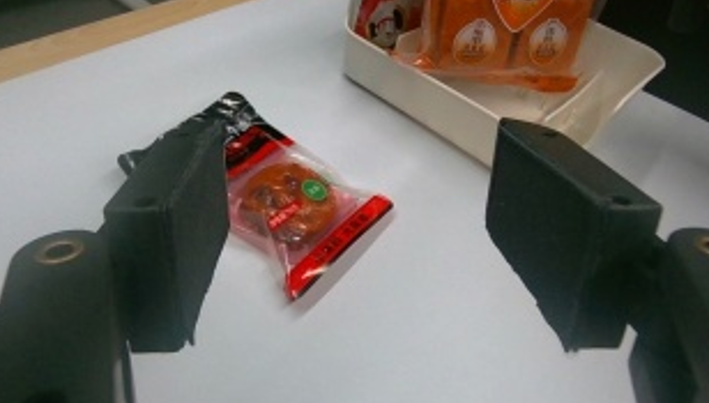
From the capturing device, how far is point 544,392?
0.941 feet

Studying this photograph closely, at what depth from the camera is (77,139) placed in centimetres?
34.4

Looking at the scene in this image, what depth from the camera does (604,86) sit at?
17.17 inches

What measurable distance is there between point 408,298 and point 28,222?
0.768 feet

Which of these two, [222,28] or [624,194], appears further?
[222,28]

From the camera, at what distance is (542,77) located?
1.406 ft

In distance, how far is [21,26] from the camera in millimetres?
1533

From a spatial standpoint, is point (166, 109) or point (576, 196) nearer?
point (576, 196)

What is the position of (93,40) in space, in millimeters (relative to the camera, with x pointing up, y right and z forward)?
(149, -241, 441)

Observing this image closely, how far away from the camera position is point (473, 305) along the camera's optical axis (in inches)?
12.50

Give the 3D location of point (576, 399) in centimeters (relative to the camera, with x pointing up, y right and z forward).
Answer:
(-11.0, 12.3, 28.8)

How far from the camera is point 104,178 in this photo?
32.4 centimetres

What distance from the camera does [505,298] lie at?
32.6 centimetres

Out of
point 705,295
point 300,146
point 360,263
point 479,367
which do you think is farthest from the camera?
point 300,146

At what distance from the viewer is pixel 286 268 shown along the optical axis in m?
0.290

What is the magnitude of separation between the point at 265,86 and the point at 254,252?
18.1 cm

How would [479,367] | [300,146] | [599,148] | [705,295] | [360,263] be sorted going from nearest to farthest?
[705,295] < [479,367] < [360,263] < [300,146] < [599,148]

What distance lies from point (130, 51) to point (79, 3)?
62.57 inches

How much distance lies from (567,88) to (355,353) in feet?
1.013

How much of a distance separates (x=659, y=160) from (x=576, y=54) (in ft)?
0.425

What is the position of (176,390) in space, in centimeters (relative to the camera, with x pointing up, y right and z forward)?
(-9.2, -8.8, 24.5)

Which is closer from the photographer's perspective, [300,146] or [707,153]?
[300,146]

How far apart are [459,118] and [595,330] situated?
0.322 metres
